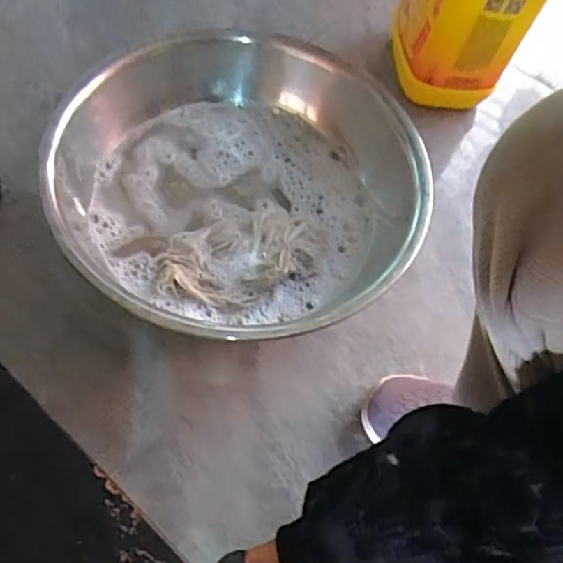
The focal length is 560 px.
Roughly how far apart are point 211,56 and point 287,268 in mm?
283

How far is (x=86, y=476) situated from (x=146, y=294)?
177 millimetres

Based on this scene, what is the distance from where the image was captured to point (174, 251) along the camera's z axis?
58.8cm

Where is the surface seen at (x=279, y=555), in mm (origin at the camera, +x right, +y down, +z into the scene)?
(-2, 168, 355)

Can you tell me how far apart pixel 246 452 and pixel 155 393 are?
104 mm

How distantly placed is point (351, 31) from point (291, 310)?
530 millimetres

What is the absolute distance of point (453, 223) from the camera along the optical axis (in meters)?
0.719

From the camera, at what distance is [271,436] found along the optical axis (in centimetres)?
54.3

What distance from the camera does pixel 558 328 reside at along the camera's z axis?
27.4 cm

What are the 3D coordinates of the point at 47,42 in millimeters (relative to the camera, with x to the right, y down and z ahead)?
(-331, -338, 744)

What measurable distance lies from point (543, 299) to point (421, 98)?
58.5 centimetres

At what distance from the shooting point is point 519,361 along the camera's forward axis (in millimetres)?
314

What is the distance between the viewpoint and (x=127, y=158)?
0.642 meters

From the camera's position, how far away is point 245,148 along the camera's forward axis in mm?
673

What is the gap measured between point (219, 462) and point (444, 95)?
0.554 meters

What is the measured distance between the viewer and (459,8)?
2.091 ft

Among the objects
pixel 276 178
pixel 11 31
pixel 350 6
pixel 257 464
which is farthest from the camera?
pixel 350 6

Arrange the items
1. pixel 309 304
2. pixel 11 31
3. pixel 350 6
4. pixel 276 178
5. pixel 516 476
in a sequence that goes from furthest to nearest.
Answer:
pixel 350 6
pixel 11 31
pixel 276 178
pixel 309 304
pixel 516 476

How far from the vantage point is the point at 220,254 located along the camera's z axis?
60.1 centimetres

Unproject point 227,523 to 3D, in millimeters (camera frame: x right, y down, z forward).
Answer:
(-49, 213, 504)

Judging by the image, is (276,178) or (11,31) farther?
(11,31)

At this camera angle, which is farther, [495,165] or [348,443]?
[348,443]

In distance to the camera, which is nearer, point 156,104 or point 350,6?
point 156,104
